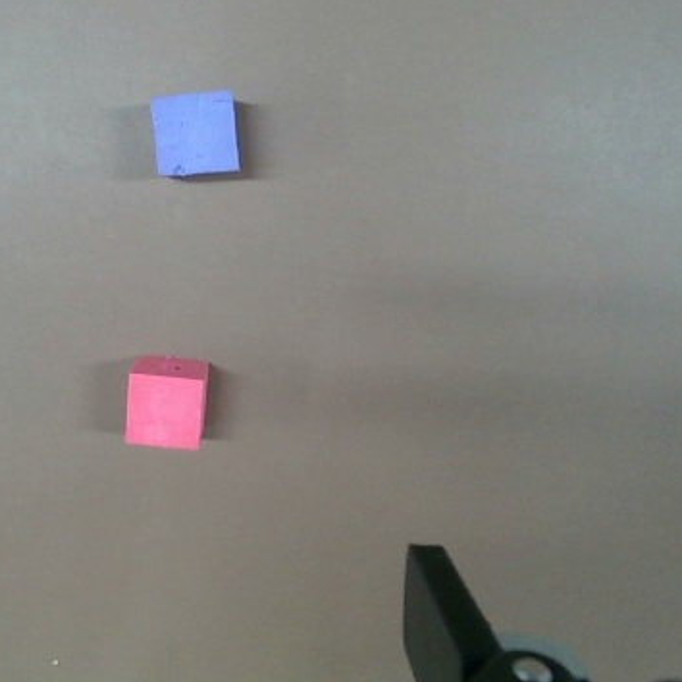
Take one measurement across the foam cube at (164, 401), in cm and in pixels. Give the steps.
Physical size: about 6.2 cm
Edge pixels: (128, 398), (205, 406)
Size in the image = sqrt((205 - 128)^2 + (406 - 398)^2) = 77 px
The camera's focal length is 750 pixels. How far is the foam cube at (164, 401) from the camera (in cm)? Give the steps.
Distance = focal length * physical size / size in the image = 750 * 6.2 / 77 = 60.4 cm
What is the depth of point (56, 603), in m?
0.688
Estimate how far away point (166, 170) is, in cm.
56.2
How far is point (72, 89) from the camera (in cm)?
61.3
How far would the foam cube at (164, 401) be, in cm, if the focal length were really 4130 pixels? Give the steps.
Distance = focal length * physical size / size in the image = 4130 * 6.2 / 77 = 332.5 cm
